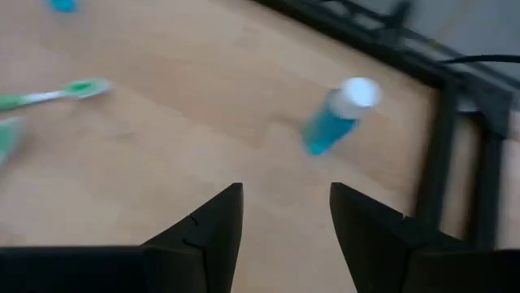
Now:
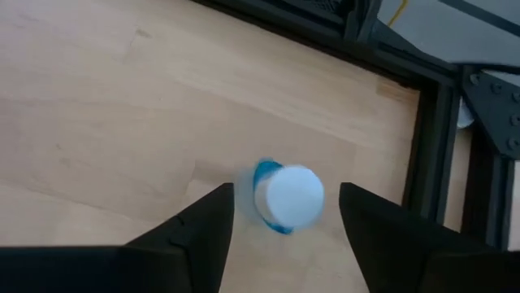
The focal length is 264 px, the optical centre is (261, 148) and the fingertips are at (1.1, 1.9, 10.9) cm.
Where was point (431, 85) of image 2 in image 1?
[441, 83]
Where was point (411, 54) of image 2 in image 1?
[428, 61]
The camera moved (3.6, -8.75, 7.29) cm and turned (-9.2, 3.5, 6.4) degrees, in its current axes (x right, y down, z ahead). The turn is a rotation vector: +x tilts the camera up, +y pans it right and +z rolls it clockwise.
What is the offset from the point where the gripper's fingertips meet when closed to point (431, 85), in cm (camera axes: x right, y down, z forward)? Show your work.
Same point in image 1: (441, 83)
Lens distortion: small
Corrected for the turn = (441, 83) rotated by (9.2, -3.5, -6.4) degrees = (417, 20)
Shift in y = 20 - 85 = -65 px
Pixels from centre = 20 - 148 = -128 px
Depth = (focal length * move down - pixels from centre * move ahead) / shift = (264 * (-8.75) - (-128) * 7.29) / (-65) = (-2310 - (-933.12)) / (-65) = -1376.88 / (-65) = 21.2 cm
Right of the camera: about 13.8 cm
Down from the camera: about -5.1 cm
From the fingertips = (right, down, depth) - fingertips = (13.8, -5.1, 21.2) - (1.1, 1.9, 10.9) = (12.7, -7.0, 10.3) cm
Between the fingers? no
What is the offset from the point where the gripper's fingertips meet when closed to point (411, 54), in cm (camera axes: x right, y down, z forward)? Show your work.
Same point in image 1: (428, 61)
Lens distortion: small
Corrected for the turn = (428, 61) rotated by (9.2, -3.5, -6.4) degrees = (404, -3)
Shift in y = -3 - 54 = -57 px
Pixels from centre = -3 - 148 = -151 px
Depth = (focal length * move down - pixels from centre * move ahead) / shift = (264 * (-8.75) - (-151) * 7.29) / (-57) = (-2310 - (-1100.79)) / (-57) = -1209.21 / (-57) = 21.2 cm
Right of the camera: about 12.2 cm
Down from the camera: about -7.5 cm
From the fingertips = (right, down, depth) - fingertips = (12.2, -7.5, 21.2) - (1.1, 1.9, 10.9) = (11.1, -9.4, 10.3) cm
Between the fingers? no
